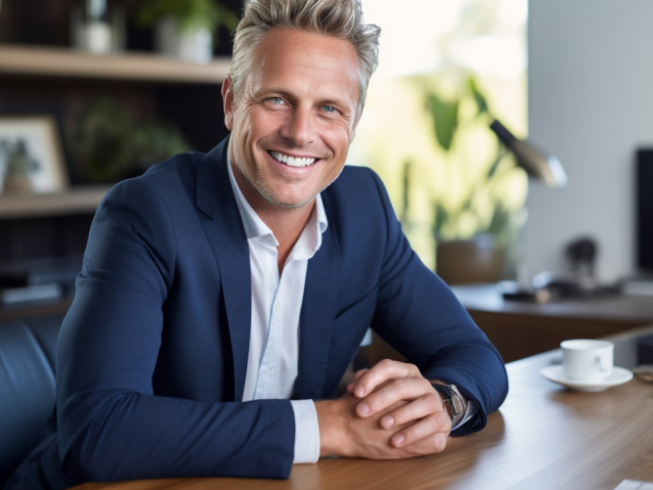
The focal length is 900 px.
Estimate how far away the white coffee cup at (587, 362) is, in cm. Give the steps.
Edge pixels: (562, 360), (613, 360)
Real size ≈ 8.6 cm
Size in pixels = 613 - 562 = 51 px
Depth = focal length × real size / size in pixels = 900 × 8.6 / 51 = 151.8 cm
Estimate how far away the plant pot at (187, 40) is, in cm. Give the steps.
Edge pixels: (155, 33), (212, 47)
Real size ≈ 23.6 cm
Size in pixels = √((212 - 155)² + (47 - 33)²) = 59 px
Depth = focal length × real size / size in pixels = 900 × 23.6 / 59 = 360.0 cm
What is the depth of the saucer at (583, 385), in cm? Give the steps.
Edge pixels: (540, 373), (633, 376)
Real size ≈ 15.9 cm
Size in pixels = √((633 - 540)² + (376 - 373)²) = 93 px
Depth = focal length × real size / size in pixels = 900 × 15.9 / 93 = 153.9 cm
